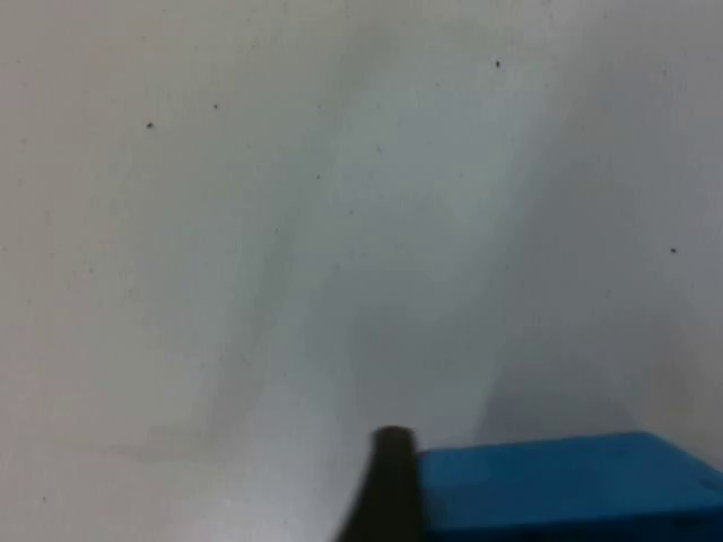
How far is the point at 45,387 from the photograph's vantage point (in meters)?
0.153

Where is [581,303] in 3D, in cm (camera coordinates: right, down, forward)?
(4.7, 0.3, 14.7)

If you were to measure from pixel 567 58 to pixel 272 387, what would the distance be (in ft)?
0.313

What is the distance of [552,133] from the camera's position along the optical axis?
0.148m

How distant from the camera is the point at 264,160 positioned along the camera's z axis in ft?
0.496

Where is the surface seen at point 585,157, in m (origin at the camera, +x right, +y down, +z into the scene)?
(0.048, -0.028, 0.148)

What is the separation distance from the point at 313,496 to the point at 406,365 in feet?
0.114

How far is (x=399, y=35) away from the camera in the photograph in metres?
0.150

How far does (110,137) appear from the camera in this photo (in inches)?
6.02

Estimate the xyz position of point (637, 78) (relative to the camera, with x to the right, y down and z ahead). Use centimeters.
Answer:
(5.9, -4.5, 14.8)

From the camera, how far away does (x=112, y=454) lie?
152 millimetres

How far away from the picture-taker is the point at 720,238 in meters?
0.146

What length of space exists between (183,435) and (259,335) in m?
0.027

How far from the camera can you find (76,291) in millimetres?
153

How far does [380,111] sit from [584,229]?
0.167 feet

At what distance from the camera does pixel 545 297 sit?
14.8 cm

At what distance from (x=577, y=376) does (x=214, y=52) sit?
0.106 meters

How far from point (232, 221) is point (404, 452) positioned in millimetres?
70
